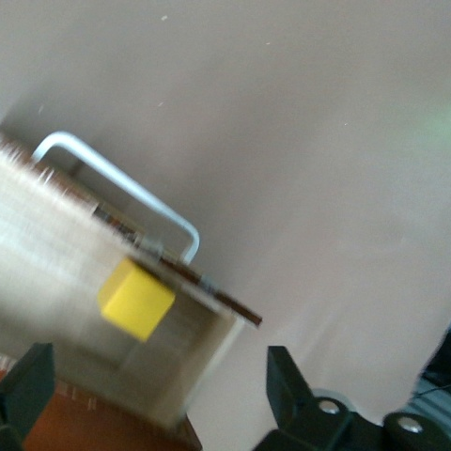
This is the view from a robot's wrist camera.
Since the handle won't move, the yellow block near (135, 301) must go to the left in the image to meet it.
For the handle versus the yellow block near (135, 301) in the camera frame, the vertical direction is up.
